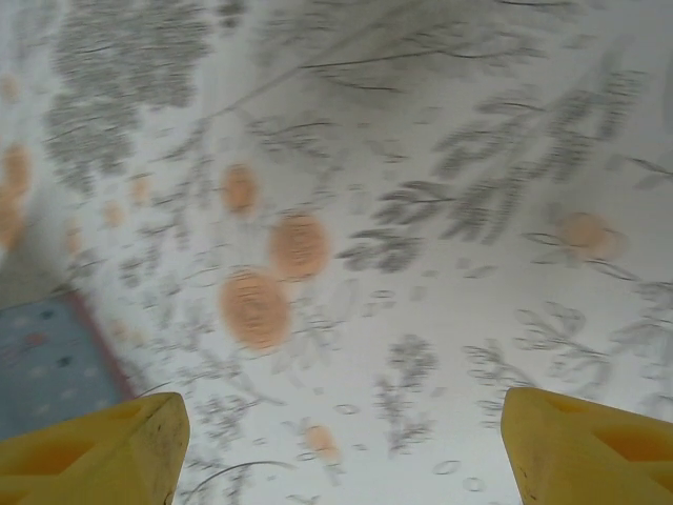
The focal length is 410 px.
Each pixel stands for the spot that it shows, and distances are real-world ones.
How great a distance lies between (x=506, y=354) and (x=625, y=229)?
0.054 m

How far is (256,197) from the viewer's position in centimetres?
18.0

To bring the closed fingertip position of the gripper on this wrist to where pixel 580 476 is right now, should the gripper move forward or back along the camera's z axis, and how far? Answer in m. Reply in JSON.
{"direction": "back", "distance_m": 0.028}

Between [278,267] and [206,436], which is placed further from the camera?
[206,436]

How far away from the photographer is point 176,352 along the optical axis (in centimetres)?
22.2

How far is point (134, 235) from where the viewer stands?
222 mm

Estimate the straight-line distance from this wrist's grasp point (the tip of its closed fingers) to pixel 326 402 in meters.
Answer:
0.093

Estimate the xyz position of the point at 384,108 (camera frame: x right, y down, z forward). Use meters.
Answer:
(0.016, -0.051, 0.147)

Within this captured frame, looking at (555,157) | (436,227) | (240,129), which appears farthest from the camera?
(240,129)

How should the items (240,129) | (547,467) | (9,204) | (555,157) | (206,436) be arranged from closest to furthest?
(547,467) → (555,157) → (240,129) → (206,436) → (9,204)

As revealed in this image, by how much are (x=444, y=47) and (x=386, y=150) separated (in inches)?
1.51

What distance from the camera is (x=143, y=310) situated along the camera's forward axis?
0.751 ft

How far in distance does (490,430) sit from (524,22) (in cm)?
13.7

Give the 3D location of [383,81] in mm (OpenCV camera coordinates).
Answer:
(16, -61, 146)

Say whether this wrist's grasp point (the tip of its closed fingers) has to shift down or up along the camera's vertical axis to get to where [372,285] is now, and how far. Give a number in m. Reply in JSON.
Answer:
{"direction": "up", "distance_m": 0.023}

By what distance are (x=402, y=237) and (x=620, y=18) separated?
90 millimetres

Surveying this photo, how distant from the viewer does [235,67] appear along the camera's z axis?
174 mm

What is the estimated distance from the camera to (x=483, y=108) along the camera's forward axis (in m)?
0.132

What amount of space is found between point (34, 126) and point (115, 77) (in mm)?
83

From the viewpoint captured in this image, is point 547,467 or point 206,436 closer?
point 547,467

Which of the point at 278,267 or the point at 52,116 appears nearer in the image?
the point at 278,267

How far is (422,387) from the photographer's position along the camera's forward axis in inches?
6.24

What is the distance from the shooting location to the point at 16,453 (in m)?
0.066

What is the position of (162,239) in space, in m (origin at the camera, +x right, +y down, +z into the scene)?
(-0.092, -0.007, 0.212)

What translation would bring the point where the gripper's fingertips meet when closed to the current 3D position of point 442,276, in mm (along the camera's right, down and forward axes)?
(36, -27, 54)

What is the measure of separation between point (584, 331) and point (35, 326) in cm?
26.8

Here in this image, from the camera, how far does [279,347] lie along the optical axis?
0.188 meters
